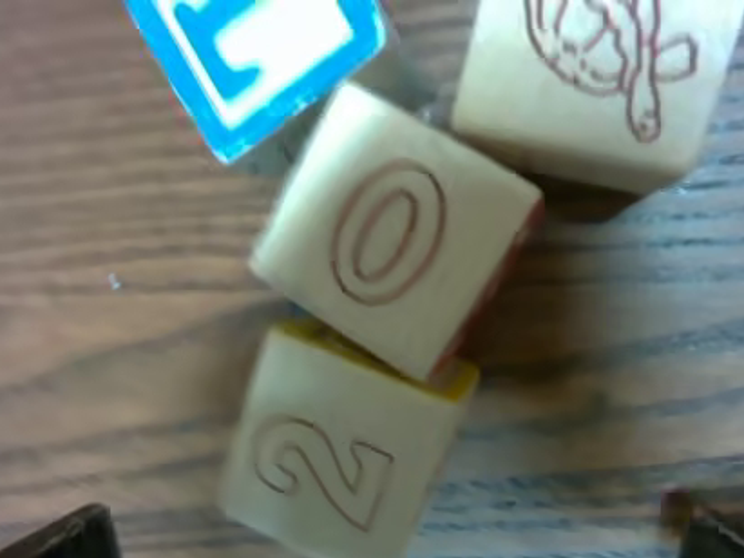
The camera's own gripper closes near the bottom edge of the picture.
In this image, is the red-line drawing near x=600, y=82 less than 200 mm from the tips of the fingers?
Yes

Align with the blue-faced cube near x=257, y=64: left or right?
Pretty sure it's left.

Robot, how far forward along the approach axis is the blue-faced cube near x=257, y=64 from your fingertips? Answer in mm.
15 mm in the pointing direction.

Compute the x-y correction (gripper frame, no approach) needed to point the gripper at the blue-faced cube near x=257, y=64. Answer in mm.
Move the gripper 18 mm to the left and 70 mm up.

